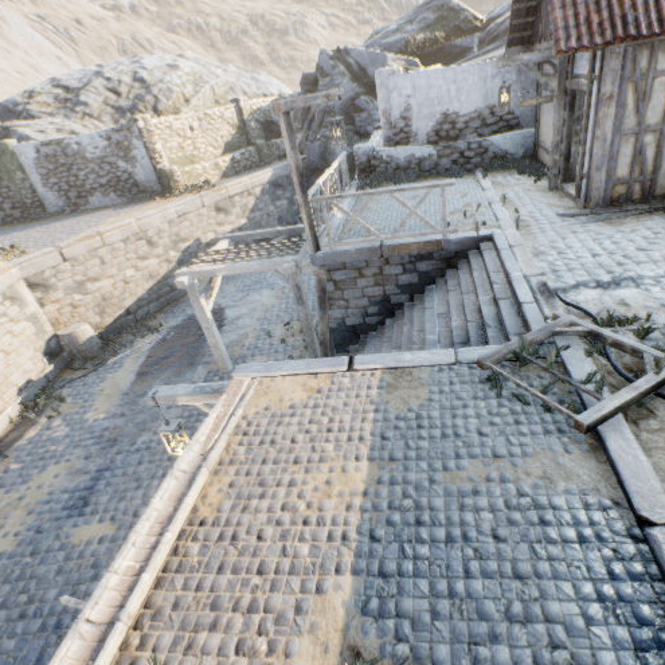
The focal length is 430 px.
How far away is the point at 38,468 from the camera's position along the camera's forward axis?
34.8 ft

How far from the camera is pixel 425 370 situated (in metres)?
5.33

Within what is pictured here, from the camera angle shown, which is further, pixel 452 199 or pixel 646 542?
pixel 452 199

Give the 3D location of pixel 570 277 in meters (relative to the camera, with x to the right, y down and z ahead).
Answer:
(3.81, -0.86, 6.64)

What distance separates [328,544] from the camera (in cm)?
347

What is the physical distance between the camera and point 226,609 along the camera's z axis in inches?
125

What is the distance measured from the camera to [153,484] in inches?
365

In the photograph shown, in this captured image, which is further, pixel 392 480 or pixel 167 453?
pixel 167 453

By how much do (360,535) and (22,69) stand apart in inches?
3099

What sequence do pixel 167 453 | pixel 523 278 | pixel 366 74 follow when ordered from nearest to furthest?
pixel 523 278 < pixel 167 453 < pixel 366 74

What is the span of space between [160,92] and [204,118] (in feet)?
23.9

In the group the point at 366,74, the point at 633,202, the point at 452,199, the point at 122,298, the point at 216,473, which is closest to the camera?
the point at 216,473

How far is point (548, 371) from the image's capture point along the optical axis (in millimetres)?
4556

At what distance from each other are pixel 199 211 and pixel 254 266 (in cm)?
967

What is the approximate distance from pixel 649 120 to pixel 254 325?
1182 cm

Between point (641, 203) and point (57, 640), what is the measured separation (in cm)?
1316

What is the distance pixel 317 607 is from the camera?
3.03 metres

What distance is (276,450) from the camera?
15.1ft

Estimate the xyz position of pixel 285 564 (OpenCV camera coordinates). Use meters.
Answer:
(-0.37, 1.90, 3.40)

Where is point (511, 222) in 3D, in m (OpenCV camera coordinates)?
(3.90, -2.36, 9.22)

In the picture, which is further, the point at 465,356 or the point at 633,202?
the point at 633,202

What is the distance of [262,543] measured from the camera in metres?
3.63

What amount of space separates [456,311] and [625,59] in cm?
531
